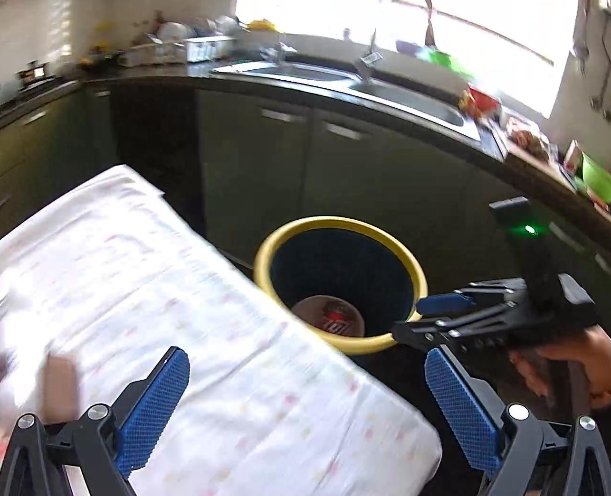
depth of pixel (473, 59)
Its depth is about 33 inches.
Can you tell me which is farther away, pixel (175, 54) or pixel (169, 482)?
I think pixel (175, 54).
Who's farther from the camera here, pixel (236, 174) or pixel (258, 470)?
Pixel (236, 174) is the farther one.
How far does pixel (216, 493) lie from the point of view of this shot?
It's roughly 6 inches from the lens.
